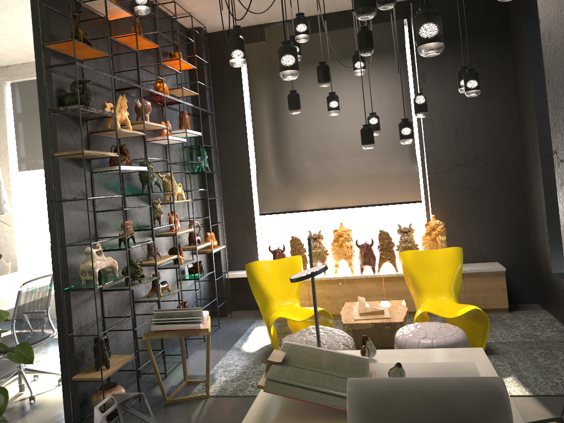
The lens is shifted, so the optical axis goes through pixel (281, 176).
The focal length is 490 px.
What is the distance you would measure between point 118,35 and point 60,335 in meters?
2.82

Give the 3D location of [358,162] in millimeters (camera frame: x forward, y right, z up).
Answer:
(6470, 1013, 178)

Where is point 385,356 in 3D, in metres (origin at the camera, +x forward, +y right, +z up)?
(2.35, 0.50, -0.87)

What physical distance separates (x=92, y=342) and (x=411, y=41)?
16.6 ft

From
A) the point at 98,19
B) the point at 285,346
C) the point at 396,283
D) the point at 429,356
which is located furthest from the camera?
the point at 396,283

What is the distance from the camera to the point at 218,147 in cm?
687

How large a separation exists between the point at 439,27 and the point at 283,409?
5.83ft

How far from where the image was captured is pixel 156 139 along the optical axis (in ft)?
16.8

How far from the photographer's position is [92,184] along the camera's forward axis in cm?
414

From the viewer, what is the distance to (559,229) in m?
5.14

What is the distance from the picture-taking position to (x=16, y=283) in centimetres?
330

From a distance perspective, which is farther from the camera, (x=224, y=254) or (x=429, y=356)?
(x=224, y=254)

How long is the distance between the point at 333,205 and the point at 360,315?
6.43 feet

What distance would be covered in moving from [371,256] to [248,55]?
3.20 m

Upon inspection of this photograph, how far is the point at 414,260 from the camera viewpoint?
5034mm

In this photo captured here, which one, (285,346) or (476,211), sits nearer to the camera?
(285,346)

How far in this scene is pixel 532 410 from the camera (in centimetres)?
332

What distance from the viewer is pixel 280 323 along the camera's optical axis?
5.96 m

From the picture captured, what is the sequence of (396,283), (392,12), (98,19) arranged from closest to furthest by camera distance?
(98,19) → (396,283) → (392,12)

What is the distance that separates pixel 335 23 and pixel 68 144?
4.01 m

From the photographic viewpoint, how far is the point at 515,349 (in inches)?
174

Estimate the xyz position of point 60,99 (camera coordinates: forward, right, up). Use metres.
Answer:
(3.84, -1.74, 0.60)
